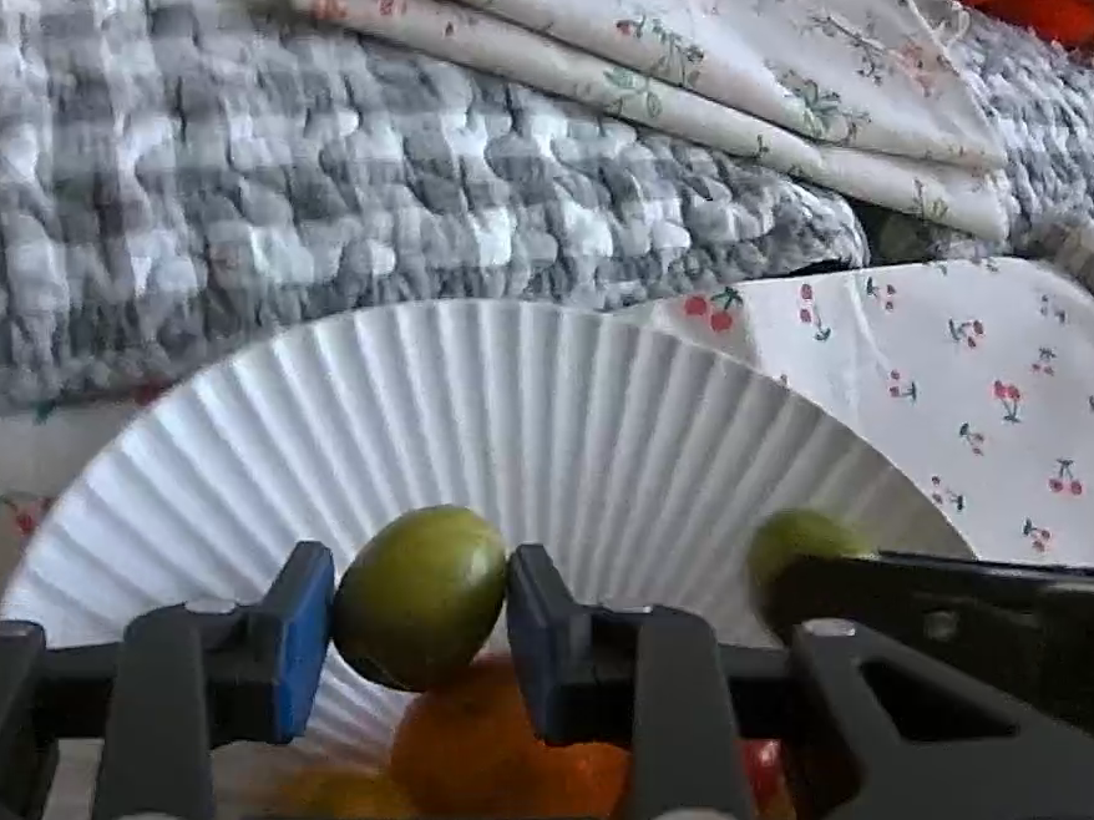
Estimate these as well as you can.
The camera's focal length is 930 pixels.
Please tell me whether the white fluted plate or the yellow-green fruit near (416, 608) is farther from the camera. white fluted plate
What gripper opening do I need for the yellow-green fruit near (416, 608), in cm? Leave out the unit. 2.4
